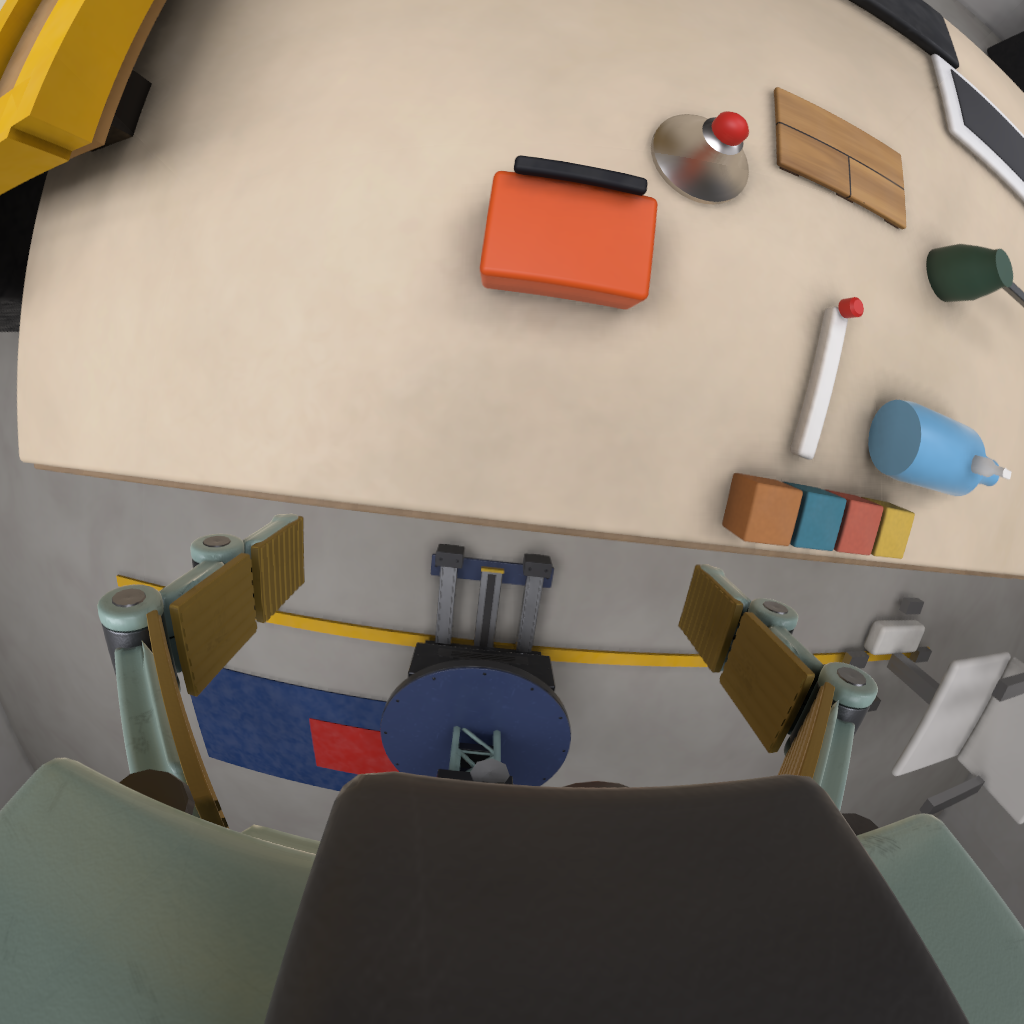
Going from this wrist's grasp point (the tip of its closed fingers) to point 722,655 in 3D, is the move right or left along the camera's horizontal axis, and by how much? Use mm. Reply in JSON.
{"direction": "right", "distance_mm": 90}

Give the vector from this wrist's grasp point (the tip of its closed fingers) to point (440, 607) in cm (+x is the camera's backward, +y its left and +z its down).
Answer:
(-102.6, 18.5, 22.7)

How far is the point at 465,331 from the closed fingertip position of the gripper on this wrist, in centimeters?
25.6

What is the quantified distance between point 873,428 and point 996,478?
0.229 meters

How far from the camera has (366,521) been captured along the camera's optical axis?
120.0 cm

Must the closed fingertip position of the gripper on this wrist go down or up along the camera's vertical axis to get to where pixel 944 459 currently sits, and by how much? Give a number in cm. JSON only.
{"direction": "up", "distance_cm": 8.1}

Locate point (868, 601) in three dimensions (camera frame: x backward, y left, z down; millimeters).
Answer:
(-1328, -1278, 321)

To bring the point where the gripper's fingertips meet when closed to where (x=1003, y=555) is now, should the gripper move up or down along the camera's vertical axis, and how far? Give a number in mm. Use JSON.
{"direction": "down", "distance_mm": 44}

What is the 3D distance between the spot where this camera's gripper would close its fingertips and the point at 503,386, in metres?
0.234

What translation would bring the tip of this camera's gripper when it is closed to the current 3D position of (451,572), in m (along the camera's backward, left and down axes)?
(-0.998, 0.150, 0.128)

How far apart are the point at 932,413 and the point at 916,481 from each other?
74 mm

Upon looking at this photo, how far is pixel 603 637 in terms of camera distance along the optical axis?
4.306ft

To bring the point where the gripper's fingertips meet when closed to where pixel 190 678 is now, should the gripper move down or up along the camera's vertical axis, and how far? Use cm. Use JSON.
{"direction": "down", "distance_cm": 2.2}

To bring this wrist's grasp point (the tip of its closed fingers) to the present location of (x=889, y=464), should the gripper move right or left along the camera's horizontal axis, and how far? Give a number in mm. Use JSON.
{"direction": "right", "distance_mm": 396}

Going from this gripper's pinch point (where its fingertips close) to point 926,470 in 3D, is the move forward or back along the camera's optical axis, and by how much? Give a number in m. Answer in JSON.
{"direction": "forward", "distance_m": 0.139}

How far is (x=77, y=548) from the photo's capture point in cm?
119.8

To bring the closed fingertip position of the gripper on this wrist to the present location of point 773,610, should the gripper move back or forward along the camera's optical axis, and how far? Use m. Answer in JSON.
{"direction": "back", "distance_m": 0.047}

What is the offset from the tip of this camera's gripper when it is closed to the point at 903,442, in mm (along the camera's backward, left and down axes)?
(-151, -399, -98)

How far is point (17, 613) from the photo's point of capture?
4.178 feet

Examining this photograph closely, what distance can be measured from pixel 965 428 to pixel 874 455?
0.131m
